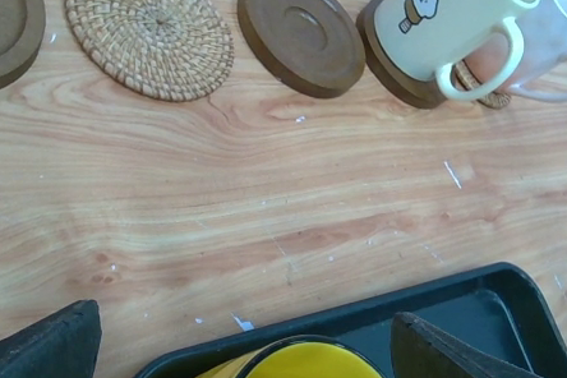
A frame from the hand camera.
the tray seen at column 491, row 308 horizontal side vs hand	Right
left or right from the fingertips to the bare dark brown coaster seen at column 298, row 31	Right
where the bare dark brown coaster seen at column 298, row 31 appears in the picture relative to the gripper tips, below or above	Above
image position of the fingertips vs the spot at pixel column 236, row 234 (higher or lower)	Lower
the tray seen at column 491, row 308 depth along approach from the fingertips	13.8 centimetres
